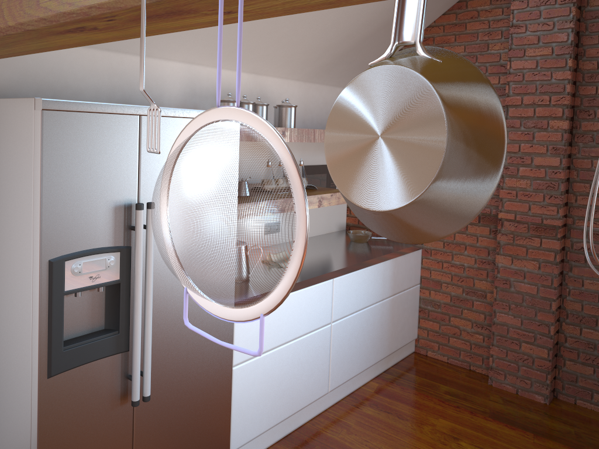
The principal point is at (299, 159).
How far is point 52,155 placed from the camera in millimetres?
1742

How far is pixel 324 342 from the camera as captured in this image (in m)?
3.06

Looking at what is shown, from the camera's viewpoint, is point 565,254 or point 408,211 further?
point 565,254

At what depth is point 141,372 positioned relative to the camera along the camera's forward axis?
2055mm

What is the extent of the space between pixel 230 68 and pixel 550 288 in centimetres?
248

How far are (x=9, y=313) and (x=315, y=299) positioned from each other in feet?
5.23

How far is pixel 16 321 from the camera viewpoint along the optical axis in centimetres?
186

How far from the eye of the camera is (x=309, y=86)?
12.9 feet

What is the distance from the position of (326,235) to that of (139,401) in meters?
2.31

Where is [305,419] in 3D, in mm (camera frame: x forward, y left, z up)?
(2987, -32, -1508)

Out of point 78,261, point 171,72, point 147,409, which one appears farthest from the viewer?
point 171,72

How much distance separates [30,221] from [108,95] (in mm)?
1051

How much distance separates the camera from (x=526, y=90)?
3.35 m

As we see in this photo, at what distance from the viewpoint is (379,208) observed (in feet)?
1.46

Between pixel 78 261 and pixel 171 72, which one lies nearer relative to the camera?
pixel 78 261

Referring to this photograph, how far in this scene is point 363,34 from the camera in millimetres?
3613

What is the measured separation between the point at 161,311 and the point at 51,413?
1.68 feet

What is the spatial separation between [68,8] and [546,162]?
10.2 ft

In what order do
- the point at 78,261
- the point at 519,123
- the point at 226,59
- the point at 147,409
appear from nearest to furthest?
the point at 78,261 < the point at 147,409 < the point at 226,59 < the point at 519,123

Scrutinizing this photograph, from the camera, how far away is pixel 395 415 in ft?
10.2

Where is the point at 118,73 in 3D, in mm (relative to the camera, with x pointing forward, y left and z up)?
(2699, 949, 450)

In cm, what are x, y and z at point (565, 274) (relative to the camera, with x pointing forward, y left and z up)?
(336, -174, -75)

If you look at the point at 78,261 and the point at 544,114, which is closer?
the point at 78,261
